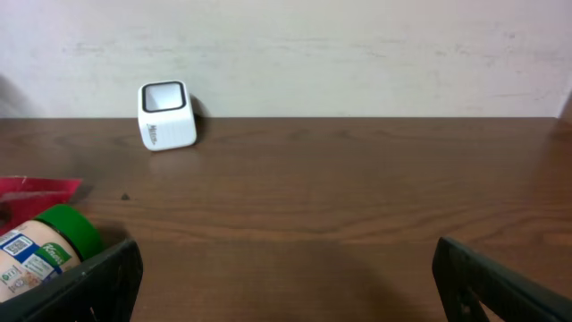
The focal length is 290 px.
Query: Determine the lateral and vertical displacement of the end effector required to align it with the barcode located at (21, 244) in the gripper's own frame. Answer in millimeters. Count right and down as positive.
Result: (-206, 83)
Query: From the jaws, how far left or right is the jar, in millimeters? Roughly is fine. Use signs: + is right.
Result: -194
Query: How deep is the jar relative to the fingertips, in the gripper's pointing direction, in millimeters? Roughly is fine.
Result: 111
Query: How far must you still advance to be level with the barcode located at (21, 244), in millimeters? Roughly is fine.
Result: 104
